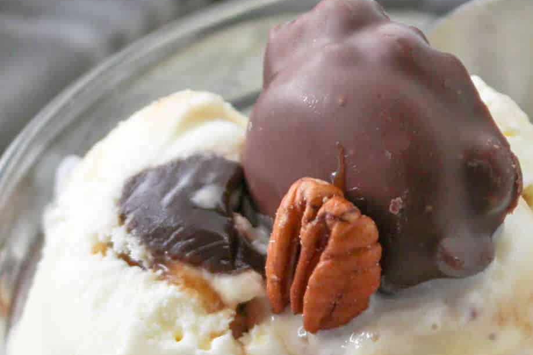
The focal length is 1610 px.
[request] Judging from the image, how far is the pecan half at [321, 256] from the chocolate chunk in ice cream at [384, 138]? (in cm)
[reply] 2.1 centimetres
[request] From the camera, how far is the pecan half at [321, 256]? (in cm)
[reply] 25.2 centimetres
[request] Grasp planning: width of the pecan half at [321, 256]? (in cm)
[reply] 1.8 centimetres
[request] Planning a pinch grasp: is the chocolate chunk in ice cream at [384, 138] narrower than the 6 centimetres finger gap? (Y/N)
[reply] Y
